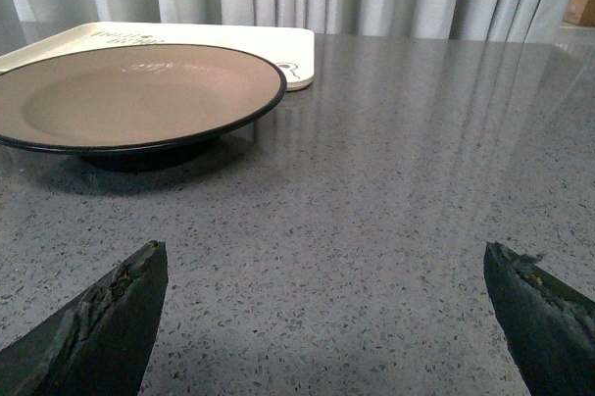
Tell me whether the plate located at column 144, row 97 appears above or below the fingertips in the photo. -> above
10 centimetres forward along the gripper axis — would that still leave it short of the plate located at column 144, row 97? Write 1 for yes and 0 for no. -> 1
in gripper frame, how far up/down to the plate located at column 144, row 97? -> down: 4.6 centimetres
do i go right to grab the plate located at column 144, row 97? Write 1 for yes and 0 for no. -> 0
